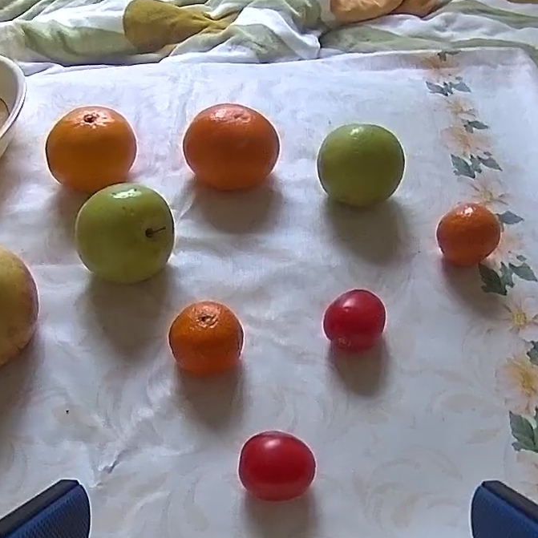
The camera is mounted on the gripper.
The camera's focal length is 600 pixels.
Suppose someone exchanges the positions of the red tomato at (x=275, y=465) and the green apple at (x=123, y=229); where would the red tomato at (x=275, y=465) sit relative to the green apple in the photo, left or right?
left

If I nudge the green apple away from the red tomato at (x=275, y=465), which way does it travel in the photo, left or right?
left

